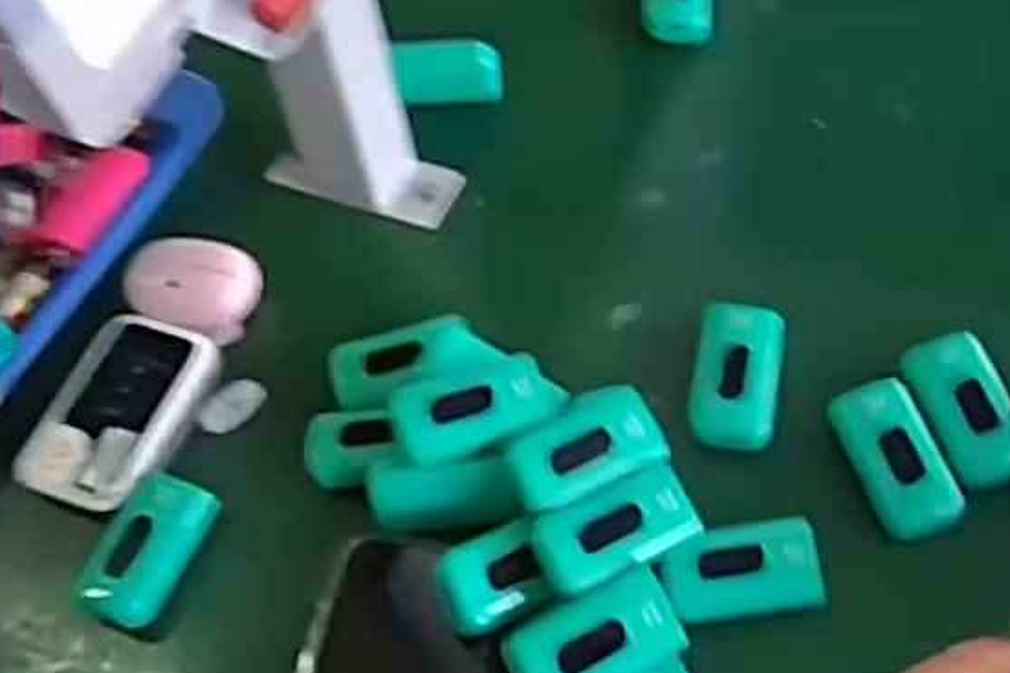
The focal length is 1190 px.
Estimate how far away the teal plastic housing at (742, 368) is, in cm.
55.7
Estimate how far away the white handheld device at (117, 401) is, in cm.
57.5
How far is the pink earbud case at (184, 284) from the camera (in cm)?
61.1
